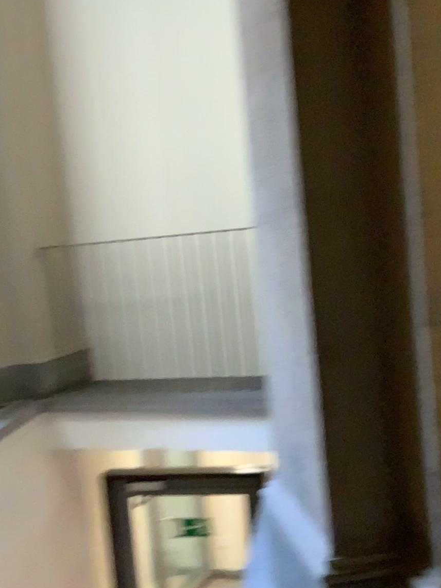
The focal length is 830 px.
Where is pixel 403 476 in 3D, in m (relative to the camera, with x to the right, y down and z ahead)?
(0.40, 0.40, 1.79)

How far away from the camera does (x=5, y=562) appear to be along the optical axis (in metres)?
4.74

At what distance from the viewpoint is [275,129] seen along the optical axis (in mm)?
1828

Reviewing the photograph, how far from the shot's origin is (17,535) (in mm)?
4899

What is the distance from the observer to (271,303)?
205 cm

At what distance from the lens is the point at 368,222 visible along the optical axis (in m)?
1.79

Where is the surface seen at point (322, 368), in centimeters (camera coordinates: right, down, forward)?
(22, 16, 179)

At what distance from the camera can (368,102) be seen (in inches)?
69.4

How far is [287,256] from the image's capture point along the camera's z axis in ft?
6.16

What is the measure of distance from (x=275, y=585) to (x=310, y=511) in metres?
0.33

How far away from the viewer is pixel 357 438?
72.1 inches

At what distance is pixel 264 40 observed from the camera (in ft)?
6.06

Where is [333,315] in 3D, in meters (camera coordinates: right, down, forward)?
(0.25, 0.05, 1.79)
